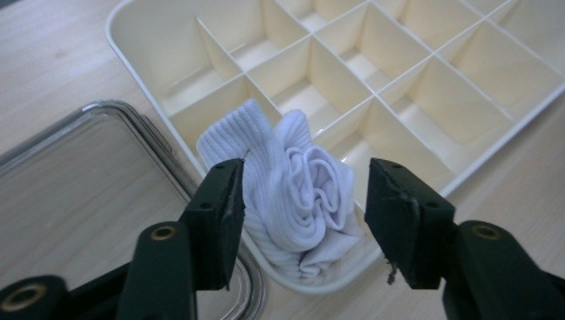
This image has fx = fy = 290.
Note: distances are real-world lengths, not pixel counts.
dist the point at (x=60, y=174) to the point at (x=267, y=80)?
16.5 centimetres

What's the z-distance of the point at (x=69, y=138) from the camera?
21.8 centimetres

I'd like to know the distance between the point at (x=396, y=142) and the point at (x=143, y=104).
19.5 centimetres

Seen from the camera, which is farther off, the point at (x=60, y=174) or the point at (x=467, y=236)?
the point at (x=60, y=174)

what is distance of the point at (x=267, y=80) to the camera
20.9 centimetres

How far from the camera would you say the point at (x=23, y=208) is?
19.8 centimetres

